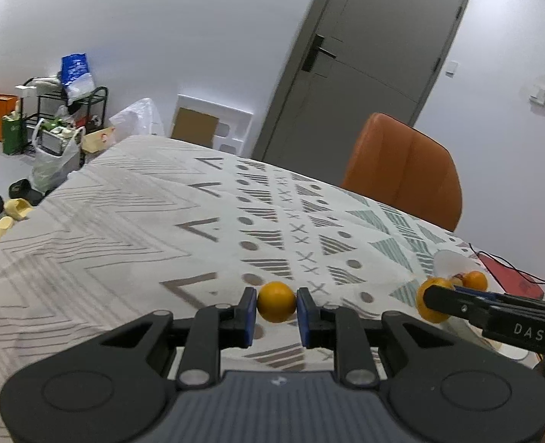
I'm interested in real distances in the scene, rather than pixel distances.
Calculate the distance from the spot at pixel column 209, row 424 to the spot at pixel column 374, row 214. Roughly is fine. 18 inches
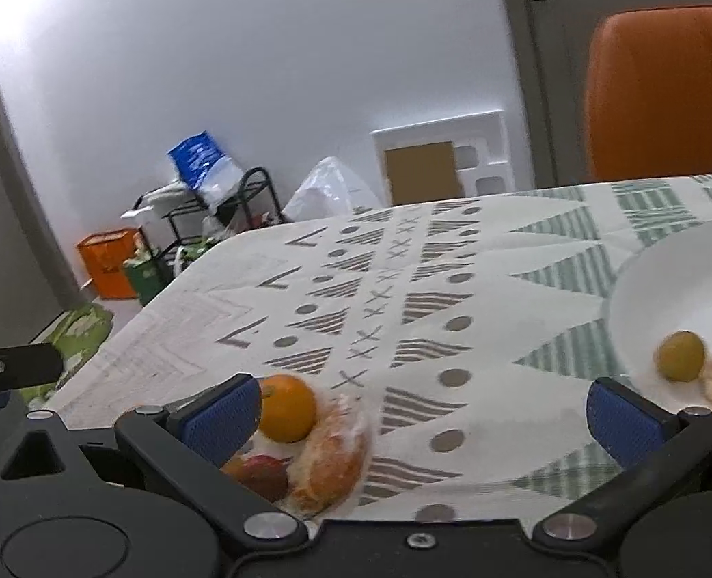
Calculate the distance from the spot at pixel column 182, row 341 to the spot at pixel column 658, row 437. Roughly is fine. 16 inches
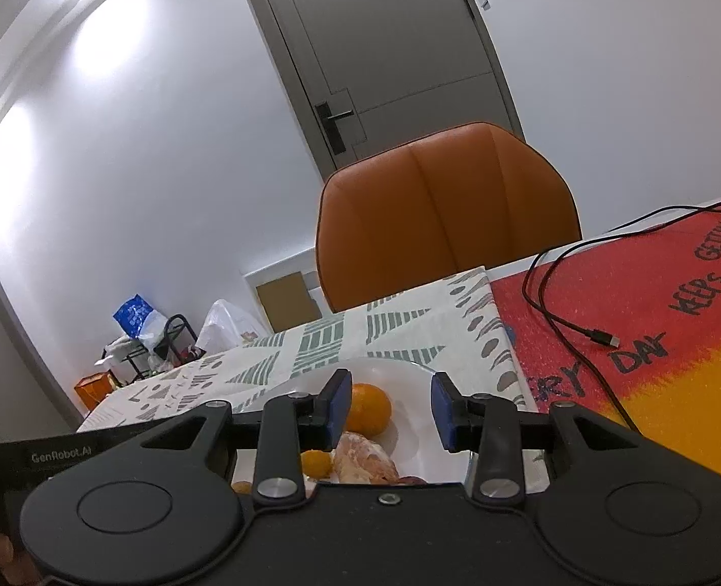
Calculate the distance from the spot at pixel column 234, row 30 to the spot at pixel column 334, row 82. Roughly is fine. 22 inches
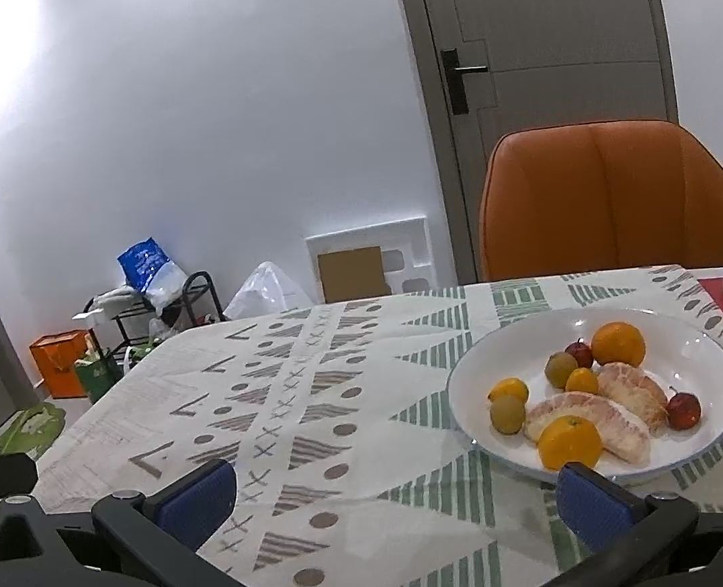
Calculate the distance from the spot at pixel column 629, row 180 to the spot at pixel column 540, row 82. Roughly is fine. 37 inches
